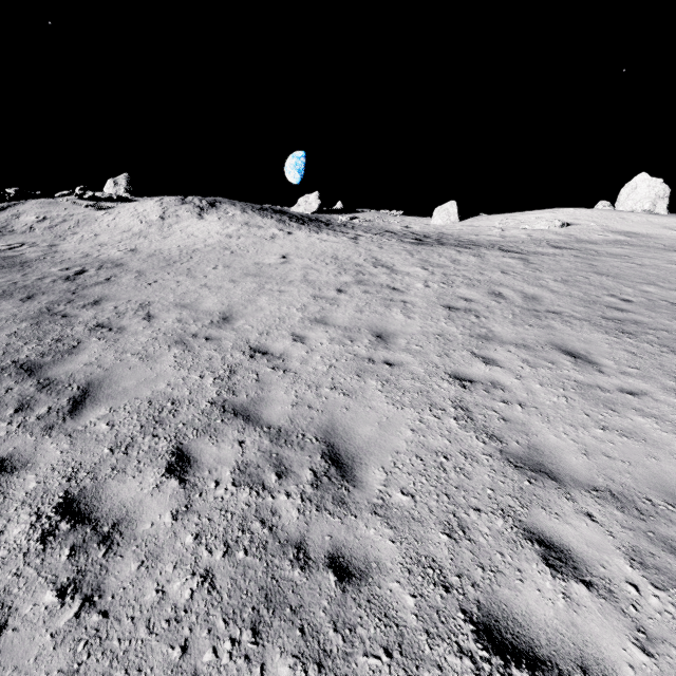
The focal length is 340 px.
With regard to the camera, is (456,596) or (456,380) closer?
(456,596)

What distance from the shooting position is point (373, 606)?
9.16 ft

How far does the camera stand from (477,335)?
8125mm

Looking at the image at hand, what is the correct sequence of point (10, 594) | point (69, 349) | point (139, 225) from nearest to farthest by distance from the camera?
point (10, 594)
point (69, 349)
point (139, 225)

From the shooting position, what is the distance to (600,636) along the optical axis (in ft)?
8.64

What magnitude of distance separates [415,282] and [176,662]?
11843 millimetres

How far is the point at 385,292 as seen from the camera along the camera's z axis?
11484 mm

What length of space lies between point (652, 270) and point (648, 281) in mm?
2338

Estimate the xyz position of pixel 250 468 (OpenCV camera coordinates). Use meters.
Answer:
(-1.06, 1.59, 4.13)

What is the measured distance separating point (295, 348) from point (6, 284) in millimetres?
10612

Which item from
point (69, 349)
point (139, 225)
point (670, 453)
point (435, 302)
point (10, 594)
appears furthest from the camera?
point (139, 225)

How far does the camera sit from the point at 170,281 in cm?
1229

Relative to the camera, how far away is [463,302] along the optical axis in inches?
410

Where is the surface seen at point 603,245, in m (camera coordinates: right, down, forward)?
(15.83, -5.51, 20.14)

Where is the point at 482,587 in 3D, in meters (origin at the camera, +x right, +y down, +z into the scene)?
(1.26, 2.18, 2.95)

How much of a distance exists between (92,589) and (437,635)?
9.28ft

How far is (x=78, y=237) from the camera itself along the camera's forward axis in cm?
2033

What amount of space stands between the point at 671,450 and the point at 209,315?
944 cm

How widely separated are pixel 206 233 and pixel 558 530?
78.2 feet

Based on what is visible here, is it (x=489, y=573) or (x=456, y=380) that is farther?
(x=456, y=380)

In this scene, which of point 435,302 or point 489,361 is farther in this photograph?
point 435,302

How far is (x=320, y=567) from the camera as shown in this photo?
3066mm

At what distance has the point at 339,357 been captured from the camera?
7004mm
